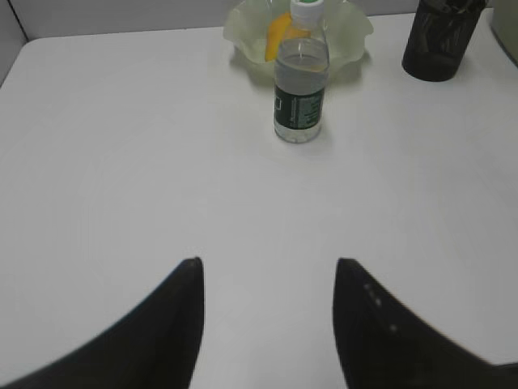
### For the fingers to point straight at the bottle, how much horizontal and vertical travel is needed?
Centering the claw on the bottle means moving it 4.1 centimeters right and 1.8 centimeters up.

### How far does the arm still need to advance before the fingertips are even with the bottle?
Along the tool axis, the bottle sits beyond the tool tip by 33.4 centimeters.

